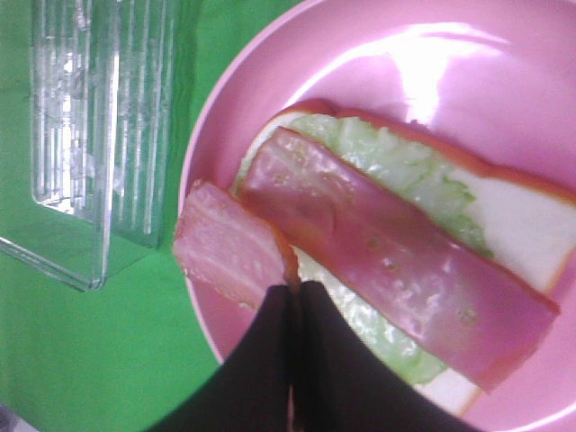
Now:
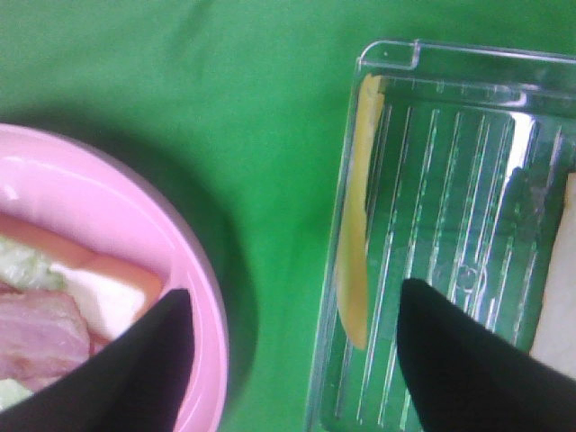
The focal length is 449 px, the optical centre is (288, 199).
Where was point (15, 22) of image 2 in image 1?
out of view
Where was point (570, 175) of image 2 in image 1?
out of view
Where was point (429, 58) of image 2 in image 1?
out of view
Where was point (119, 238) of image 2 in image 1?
[531, 145]
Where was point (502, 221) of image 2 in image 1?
out of view
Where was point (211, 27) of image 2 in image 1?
out of view
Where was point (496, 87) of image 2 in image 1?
out of view
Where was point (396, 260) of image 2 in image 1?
out of view
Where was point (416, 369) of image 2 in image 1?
on the gripper
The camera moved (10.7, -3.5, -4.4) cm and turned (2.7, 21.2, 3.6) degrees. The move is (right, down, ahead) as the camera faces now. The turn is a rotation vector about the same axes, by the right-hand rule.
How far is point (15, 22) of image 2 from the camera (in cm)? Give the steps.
Same point in image 1: out of view, so can't triangulate
Depth by eye ≈ 22.5 cm
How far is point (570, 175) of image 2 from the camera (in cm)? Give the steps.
Same point in image 1: out of view, so can't triangulate
Depth by eye ≈ 19.8 cm
